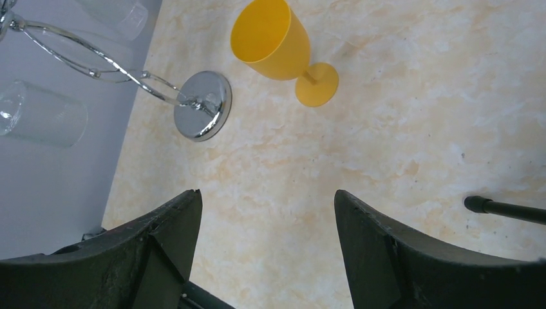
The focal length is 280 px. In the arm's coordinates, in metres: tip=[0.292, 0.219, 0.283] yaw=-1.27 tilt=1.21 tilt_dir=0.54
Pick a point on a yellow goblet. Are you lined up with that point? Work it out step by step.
Yellow goblet: at (270, 38)
Going straight down, the gripper lands at: (374, 219)
Error right in the picture ≈ -0.081 m
Error up in the picture ≈ 0.224 m
Picture right, in the arm's axes = (cos(yaw), sin(yaw)) = (cos(-1.27), sin(-1.27)) = (0.296, -0.955)
Picture up, in the arm's axes = (-sin(yaw), cos(yaw)) = (0.955, 0.296)
Move = error right × picture right + error up × picture up = -0.081 × (0.296, -0.955) + 0.224 × (0.955, 0.296) = (0.190, 0.144) m
Goal = tip + move = (0.292, 0.219) + (0.190, 0.144) = (0.482, 0.363) m
Length of the move = √(0.190² + 0.144²) = 0.238 m
Lined up (within 0.02 m)? 0.238 ≥ 0.02, so no
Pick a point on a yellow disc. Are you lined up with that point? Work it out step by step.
Yellow disc: at (313, 94)
Going straight down, the gripper lands at: (374, 219)
Error right in the picture ≈ -0.073 m
Error up in the picture ≈ 0.196 m
Picture right, in the arm's axes = (cos(yaw), sin(yaw)) = (cos(-1.27), sin(-1.27)) = (0.296, -0.955)
Picture up, in the arm's axes = (-sin(yaw), cos(yaw)) = (0.955, 0.296)
Move = error right × picture right + error up × picture up = -0.073 × (0.296, -0.955) + 0.196 × (0.955, 0.296) = (0.166, 0.128) m
Goal = tip + move = (0.292, 0.219) + (0.166, 0.128) = (0.458, 0.347) m
Length of the move = √(0.166² + 0.128²) = 0.210 m
Lined up (within 0.02 m)? 0.210 ≥ 0.02, so no
